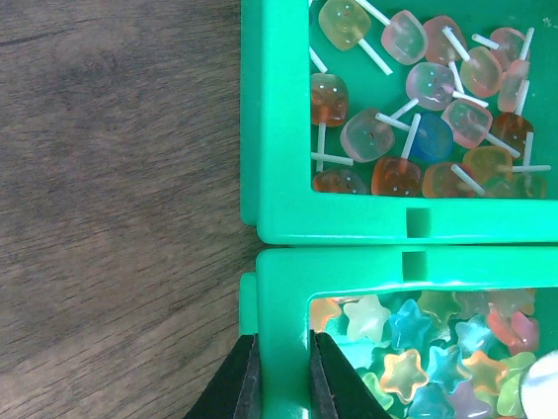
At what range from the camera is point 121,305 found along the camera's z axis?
0.140m

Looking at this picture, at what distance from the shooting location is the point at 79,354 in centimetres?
13.5

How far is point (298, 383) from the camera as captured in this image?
0.080 m

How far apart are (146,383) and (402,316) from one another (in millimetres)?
104

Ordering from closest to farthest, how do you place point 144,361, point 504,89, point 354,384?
point 354,384 → point 144,361 → point 504,89

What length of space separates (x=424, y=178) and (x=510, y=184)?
46 mm

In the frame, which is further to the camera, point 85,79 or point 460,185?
point 460,185

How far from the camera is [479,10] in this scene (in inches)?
7.02

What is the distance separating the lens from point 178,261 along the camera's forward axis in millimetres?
147

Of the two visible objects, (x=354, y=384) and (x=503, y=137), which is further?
(x=503, y=137)

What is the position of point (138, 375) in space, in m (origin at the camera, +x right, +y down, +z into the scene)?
(-0.051, 0.060, 0.140)

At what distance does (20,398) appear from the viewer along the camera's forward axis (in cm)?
12.9

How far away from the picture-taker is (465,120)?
0.583 ft

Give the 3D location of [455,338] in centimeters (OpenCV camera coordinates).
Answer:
(7.8, 5.7, 16.7)

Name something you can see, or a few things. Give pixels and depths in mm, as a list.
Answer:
- green bin (358, 267): 83 mm

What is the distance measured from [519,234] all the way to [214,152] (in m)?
0.109

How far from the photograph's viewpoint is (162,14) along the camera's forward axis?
156 mm

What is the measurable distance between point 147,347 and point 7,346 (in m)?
0.045
